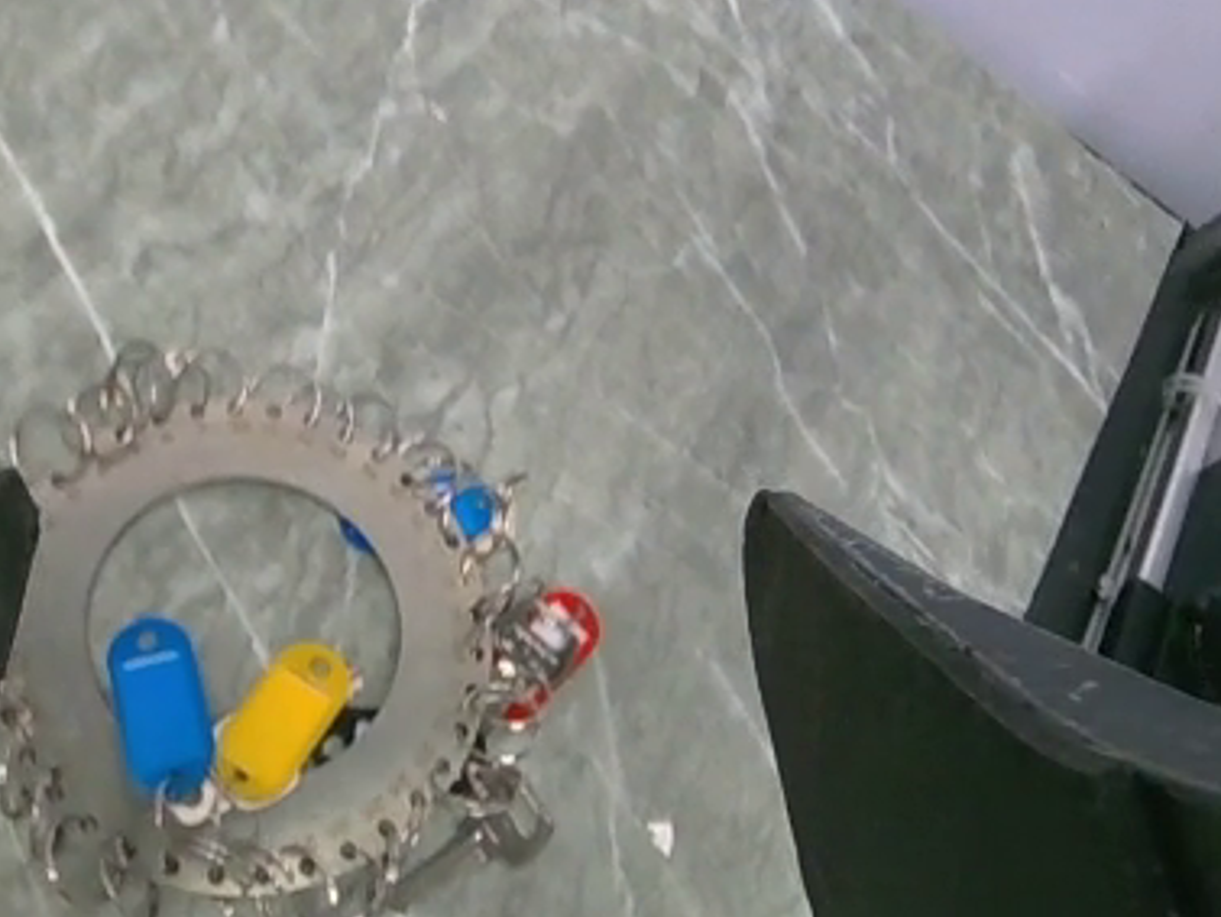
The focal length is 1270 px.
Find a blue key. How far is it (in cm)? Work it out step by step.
Pixel: (153, 669)
Endpoints: (144, 617), (179, 798)
Apparent size = sqrt((179 - 144)^2 + (798 - 617)^2) = 184 px
True size ≈ 4.9 cm
Depth = focal length * true size / apparent size = 1270 * 4.9 / 184 = 33.8 cm
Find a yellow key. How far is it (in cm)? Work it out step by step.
Pixel: (276, 727)
Endpoints: (231, 796), (327, 649)
Apparent size = sqrt((327 - 231)^2 + (796 - 649)^2) = 176 px
True size ≈ 4.7 cm
Depth = focal length * true size / apparent size = 1270 * 4.7 / 176 = 33.9 cm
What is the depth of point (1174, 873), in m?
0.063
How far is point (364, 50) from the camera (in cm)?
48.0
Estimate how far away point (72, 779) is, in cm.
31.6
